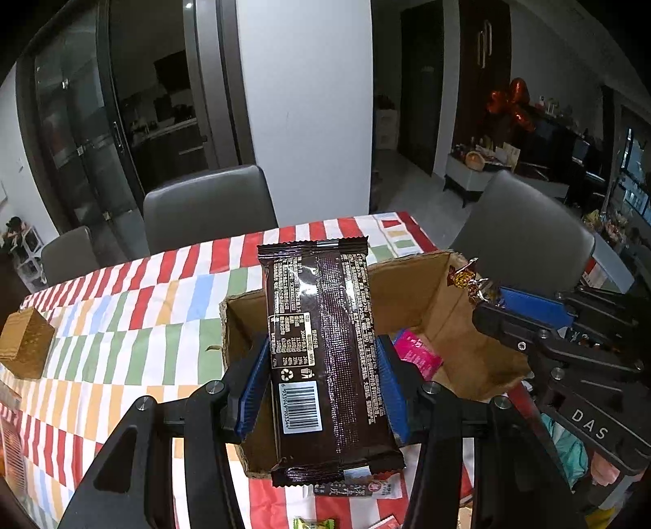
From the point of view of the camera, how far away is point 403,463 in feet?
0.278

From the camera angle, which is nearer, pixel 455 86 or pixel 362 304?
pixel 362 304

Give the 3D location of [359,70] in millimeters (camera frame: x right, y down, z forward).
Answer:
(170, -948, 851)

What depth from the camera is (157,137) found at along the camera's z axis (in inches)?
90.00

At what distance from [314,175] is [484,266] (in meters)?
0.934

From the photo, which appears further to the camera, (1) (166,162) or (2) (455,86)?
(1) (166,162)

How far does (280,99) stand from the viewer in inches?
35.84

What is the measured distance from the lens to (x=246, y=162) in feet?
3.627

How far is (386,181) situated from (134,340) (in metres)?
2.462

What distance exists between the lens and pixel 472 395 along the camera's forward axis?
0.735 ft

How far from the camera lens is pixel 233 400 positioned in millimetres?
71

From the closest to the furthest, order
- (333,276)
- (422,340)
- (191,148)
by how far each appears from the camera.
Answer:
(333,276) → (422,340) → (191,148)

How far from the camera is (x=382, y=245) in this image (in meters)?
0.479

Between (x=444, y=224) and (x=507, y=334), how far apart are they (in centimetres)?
194.9

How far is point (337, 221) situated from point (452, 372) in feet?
1.281

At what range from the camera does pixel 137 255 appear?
4.853 feet

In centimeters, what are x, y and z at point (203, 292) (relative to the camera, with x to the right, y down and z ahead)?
(-21.3, 2.8, 41.3)

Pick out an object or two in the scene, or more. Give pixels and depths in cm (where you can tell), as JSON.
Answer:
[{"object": "small brown woven box", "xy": [27, 347]}, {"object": "open cardboard box", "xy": [411, 293], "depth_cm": 26.5}, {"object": "pink packet", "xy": [419, 354], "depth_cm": 27.4}, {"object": "dark brown snack pack", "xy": [325, 349], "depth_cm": 10.7}]
